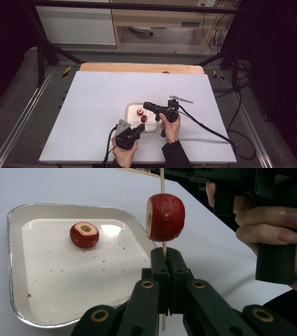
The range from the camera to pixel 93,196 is 27 cm.
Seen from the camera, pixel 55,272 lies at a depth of 15 cm.
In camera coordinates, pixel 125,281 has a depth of 17 cm.
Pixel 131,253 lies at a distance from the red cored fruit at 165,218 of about 13 cm.
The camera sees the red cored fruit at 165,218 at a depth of 8 cm.
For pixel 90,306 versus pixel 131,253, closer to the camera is pixel 90,306.
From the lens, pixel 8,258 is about 12 cm away.
